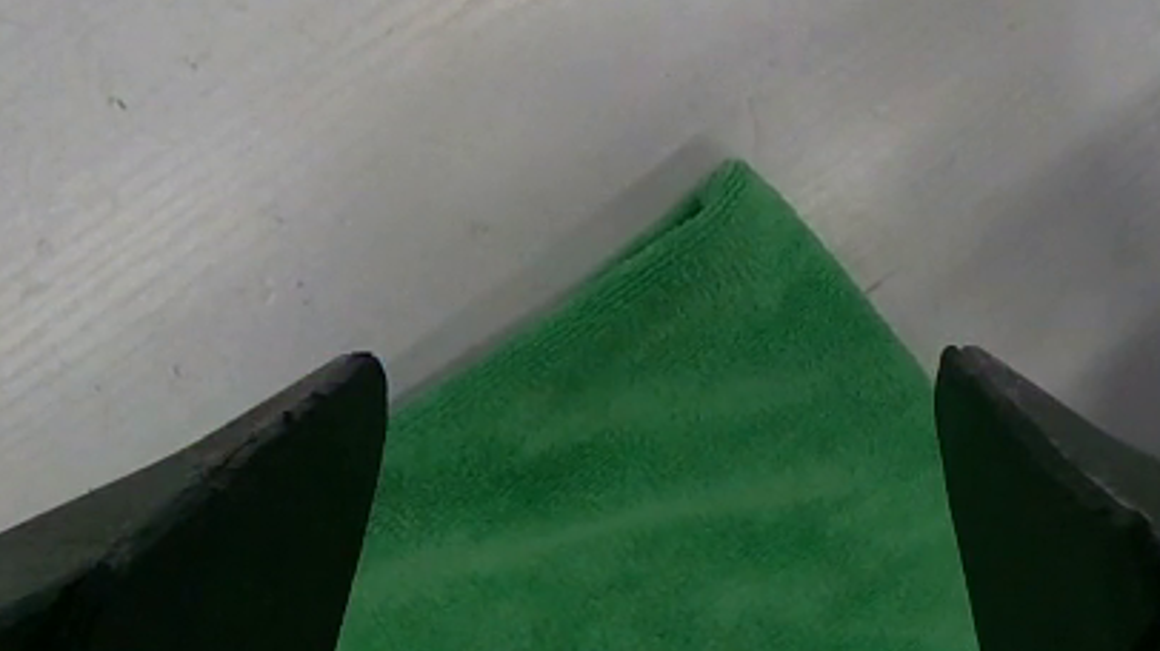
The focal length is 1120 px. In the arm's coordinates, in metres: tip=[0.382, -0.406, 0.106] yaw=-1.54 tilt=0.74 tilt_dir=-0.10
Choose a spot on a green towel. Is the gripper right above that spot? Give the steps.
Green towel: at (658, 618)
Going straight down, the gripper lands at: (633, 249)
Offset right in the picture ≈ 0.005 m
Offset up in the picture ≈ -0.078 m
Picture right, in the arm's axes = (cos(yaw), sin(yaw)) = (cos(-1.54), sin(-1.54)) = (0.031, -1.000)
Picture up, in the arm's axes = (-sin(yaw), cos(yaw)) = (1.000, 0.031)
Move = offset right · picture right + offset up · picture up = 0.005 · (0.031, -1.000) + (-0.078) · (1.000, 0.031) = (-0.078, -0.007) m
Goal = tip + move = (0.382, -0.406) + (-0.078, -0.007) = (0.304, -0.413) m
Length of the move = √((-0.078)² + (-0.007)²) = 0.078 m
Lined up (within 0.02 m)? 0.078 ≥ 0.02, so no
